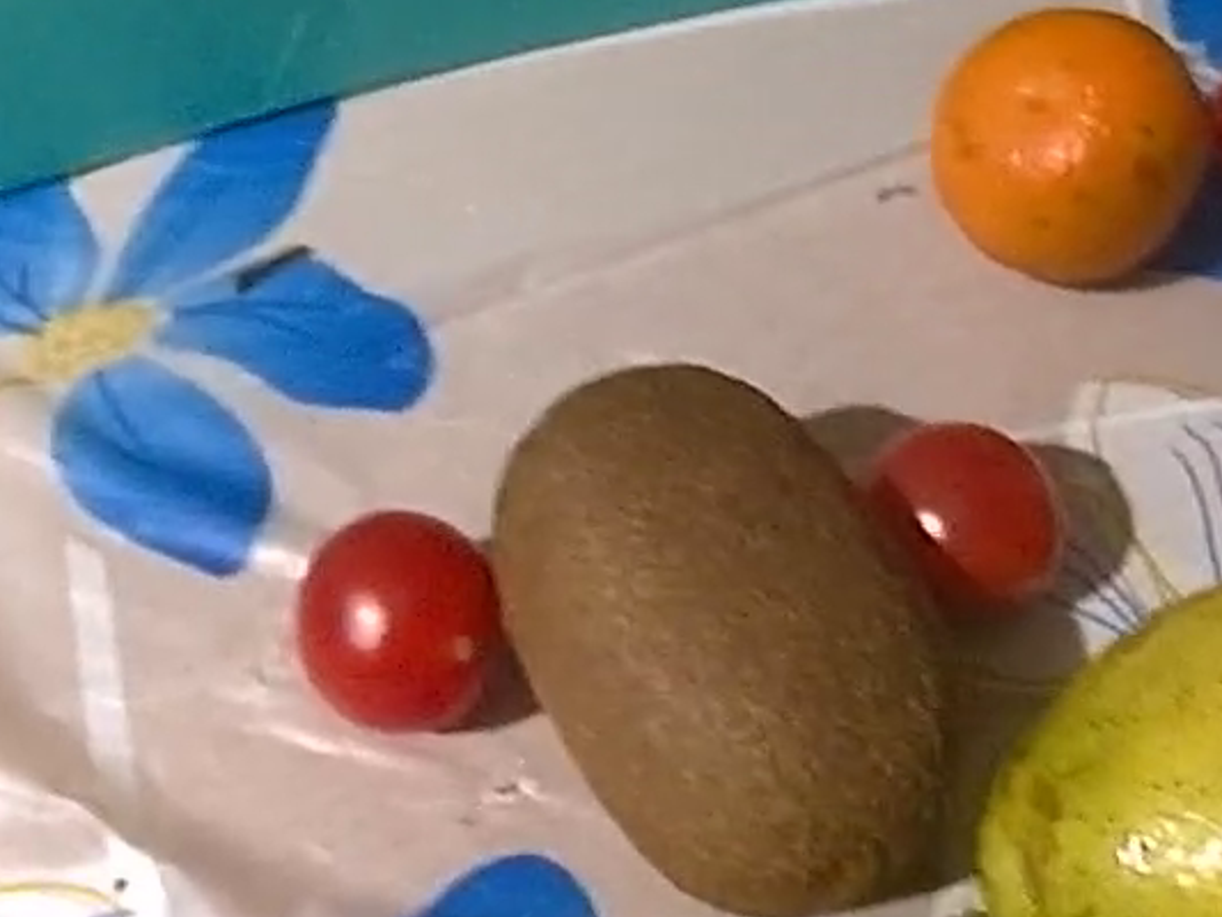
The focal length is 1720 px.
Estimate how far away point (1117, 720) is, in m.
0.162
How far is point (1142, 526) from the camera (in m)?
0.236
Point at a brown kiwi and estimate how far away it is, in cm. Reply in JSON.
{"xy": [737, 663], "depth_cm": 18.1}
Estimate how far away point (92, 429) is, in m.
0.239
